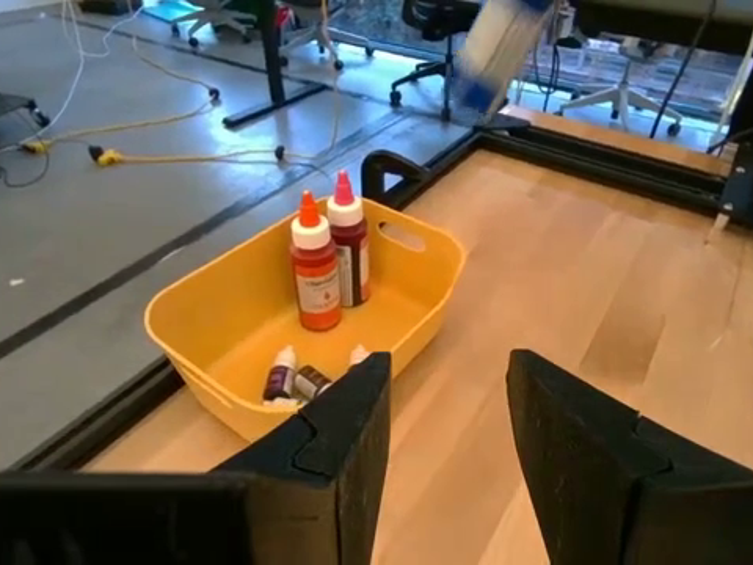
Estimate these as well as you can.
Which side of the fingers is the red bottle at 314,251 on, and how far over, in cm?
Left 8.0 cm
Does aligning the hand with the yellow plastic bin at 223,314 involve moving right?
No
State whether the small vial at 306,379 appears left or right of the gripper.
Left
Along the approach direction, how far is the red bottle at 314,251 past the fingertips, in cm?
26.3 cm
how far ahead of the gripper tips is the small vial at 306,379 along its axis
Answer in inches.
8.8 in
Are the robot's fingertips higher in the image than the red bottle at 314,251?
No
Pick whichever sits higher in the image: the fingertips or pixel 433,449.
The fingertips
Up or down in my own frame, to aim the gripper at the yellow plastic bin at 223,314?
Down
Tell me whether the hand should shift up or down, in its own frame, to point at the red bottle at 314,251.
Down
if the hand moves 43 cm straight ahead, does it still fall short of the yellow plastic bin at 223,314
No
